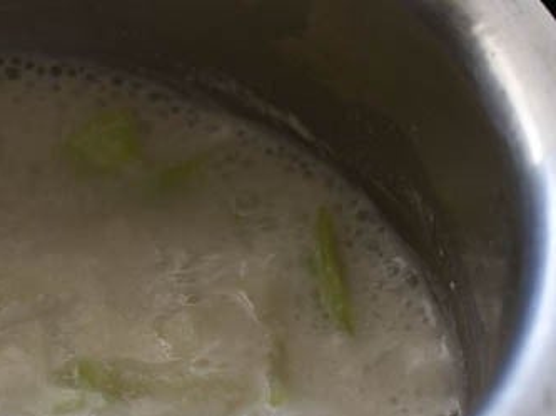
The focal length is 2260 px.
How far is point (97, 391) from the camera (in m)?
0.380
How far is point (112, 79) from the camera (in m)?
0.436
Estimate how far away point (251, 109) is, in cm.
42.9
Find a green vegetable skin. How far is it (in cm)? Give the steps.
Position in the image: (331, 274)
Endpoints: (319, 209), (343, 331)
Span in pixels = √((343 − 319)² + (331 − 209)²) = 124 px
Real span ≈ 2.2 cm
Depth = focal length × real span / span in pixels = 2260 × 2.2 / 124 = 40.1 cm
